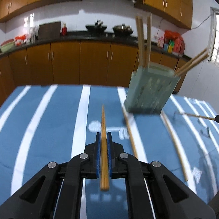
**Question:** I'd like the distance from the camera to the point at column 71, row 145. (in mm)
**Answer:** ~202 millimetres

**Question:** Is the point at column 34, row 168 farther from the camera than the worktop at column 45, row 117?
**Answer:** no

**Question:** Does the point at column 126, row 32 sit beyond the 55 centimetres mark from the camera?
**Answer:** yes

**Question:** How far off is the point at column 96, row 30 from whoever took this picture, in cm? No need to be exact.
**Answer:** ~109 centimetres

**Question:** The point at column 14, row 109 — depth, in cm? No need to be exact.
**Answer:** ~24 centimetres

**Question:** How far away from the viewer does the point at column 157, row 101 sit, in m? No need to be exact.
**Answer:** ~0.29 metres

